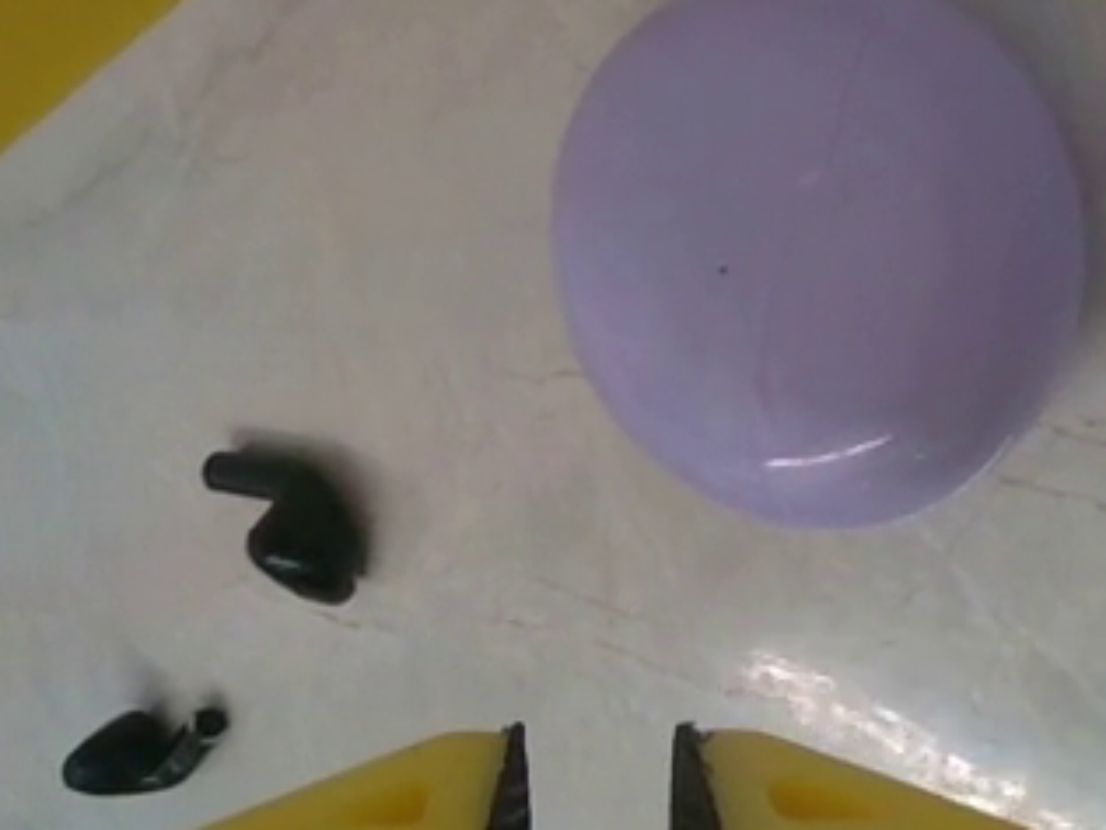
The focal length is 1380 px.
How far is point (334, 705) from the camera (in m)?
0.20
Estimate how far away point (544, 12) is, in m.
0.15
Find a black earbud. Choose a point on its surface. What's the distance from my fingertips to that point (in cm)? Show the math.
Where the fingertips would meet: pixel (596, 800), depth: about 9.3 cm
Black earbud: pixel (306, 541), depth: about 18.2 cm
Forward = object depth - fingertip depth = 18.2 - 9.3 = 8.9 cm
Right of the fingertips: about -3.7 cm
Down from the fingertips: about -0.1 cm
Total distance = sqrt(forward^2 + right^2 + down^2) = sqrt(8.9^2 + (-3.7)^2 + (-0.1)^2) = 9.6 cm
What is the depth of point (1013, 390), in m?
0.11
